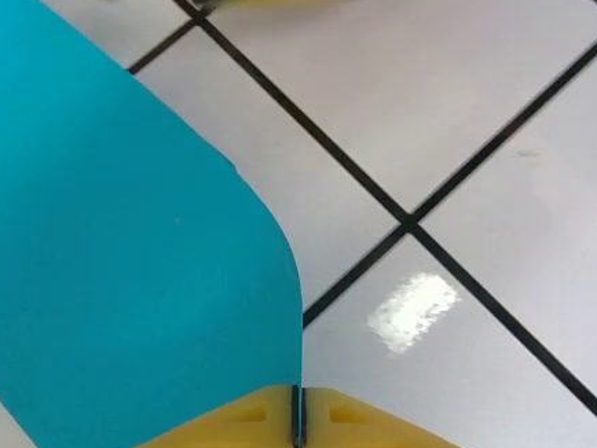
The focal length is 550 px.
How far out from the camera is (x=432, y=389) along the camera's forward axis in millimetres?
150

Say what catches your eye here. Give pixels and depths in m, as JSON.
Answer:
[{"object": "paper", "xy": [76, 242], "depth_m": 0.162}]

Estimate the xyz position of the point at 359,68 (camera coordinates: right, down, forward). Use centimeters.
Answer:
(2.0, -5.1, 17.7)

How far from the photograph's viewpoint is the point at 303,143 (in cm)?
17.2

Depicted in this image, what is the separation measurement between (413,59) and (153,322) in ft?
0.38

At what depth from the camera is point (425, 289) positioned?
15.8cm

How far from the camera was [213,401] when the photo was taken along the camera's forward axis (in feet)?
0.49

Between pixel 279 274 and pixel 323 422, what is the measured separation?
0.08 metres

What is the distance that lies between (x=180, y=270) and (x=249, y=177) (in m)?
0.04

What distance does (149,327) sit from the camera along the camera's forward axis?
155 mm

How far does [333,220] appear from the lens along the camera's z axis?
16.5 cm

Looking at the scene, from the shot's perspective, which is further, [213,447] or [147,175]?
[147,175]

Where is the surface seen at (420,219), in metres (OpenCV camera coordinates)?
(0.036, -0.001, 0.163)

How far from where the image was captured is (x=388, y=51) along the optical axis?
0.18 meters

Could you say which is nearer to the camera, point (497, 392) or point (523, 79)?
point (497, 392)

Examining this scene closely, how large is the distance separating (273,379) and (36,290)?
75 millimetres

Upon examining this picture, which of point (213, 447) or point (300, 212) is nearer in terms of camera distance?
point (213, 447)

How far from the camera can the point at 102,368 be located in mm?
154
